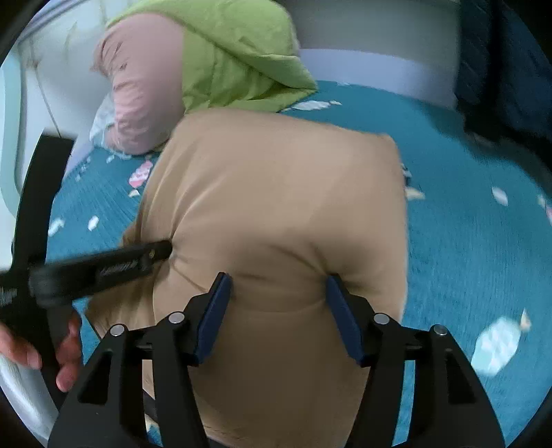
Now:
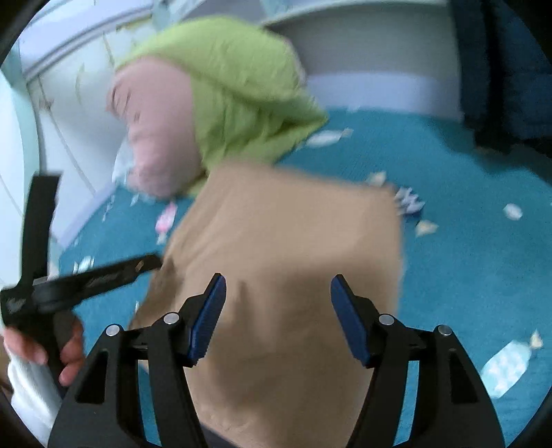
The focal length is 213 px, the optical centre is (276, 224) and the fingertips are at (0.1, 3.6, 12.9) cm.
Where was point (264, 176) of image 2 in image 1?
[249, 119]
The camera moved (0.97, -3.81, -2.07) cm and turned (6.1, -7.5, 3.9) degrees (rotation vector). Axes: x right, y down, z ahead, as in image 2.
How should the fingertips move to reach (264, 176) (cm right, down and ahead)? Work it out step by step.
In image 1: (249, 119)
Lens distortion: too large to triangulate
Depth ≈ 23.0 cm
Right of the camera = (x - centre x) · depth / focal length = (264 - 276) · 23.0 / 213 = -1.3 cm
Down from the camera = (y - centre y) · depth / focal length = (176 - 224) · 23.0 / 213 = -5.2 cm
From the fingertips = (right, down, depth) - fingertips = (-1.3, -5.2, 23.0) - (0.1, 3.6, 12.9) = (-1.4, -8.8, 10.1) cm
Would closing now pinch that exact spot? no
